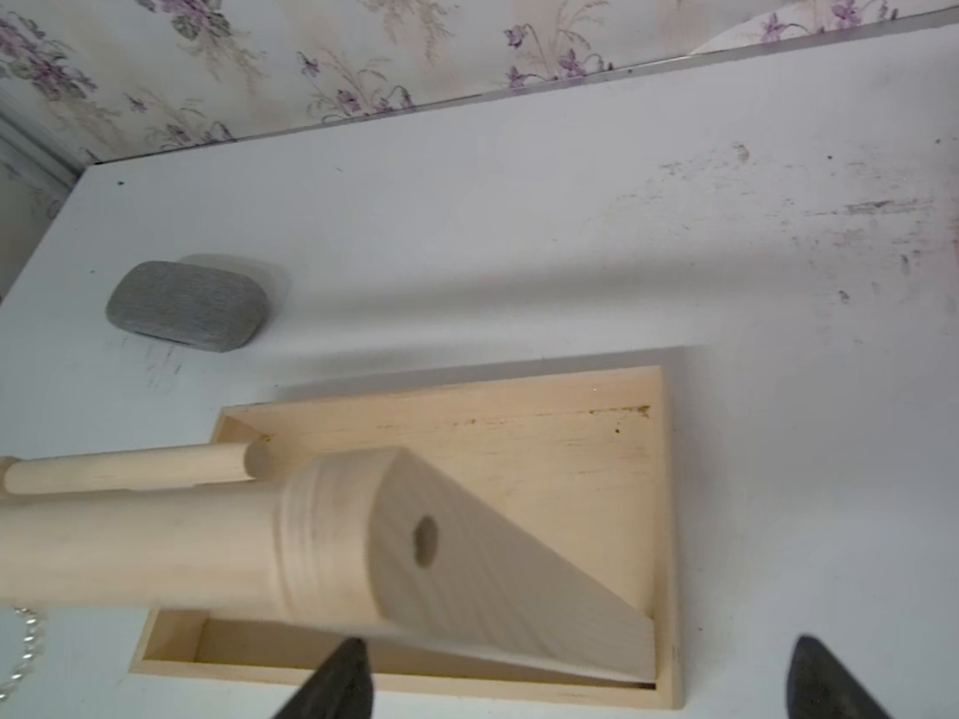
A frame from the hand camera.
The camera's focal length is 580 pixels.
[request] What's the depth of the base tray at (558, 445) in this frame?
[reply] 35.0 centimeters
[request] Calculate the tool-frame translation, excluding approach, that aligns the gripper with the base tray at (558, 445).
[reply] 0.7 centimeters left; 12.3 centimeters down
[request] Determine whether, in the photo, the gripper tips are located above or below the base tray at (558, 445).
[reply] below
